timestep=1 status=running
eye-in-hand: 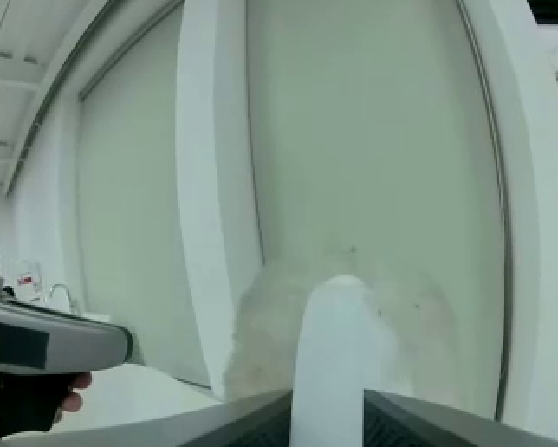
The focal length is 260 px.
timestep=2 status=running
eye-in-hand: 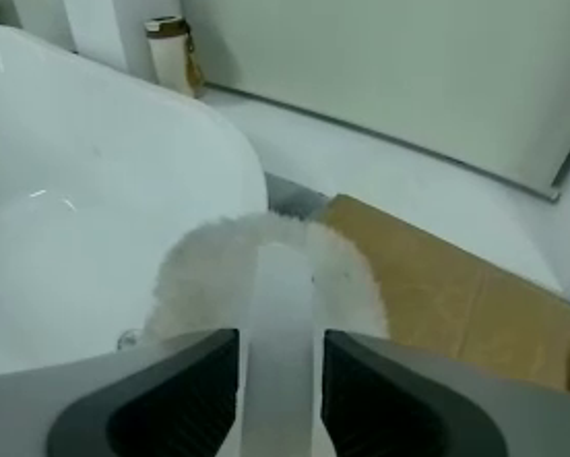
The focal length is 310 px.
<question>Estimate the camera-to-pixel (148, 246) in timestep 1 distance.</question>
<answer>134.5 cm.</answer>
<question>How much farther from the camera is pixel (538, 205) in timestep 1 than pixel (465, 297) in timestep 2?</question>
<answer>14.0 cm.</answer>
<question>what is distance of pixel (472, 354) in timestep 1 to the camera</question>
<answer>55.4 cm.</answer>
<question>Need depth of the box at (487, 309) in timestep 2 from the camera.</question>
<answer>21.4 cm.</answer>
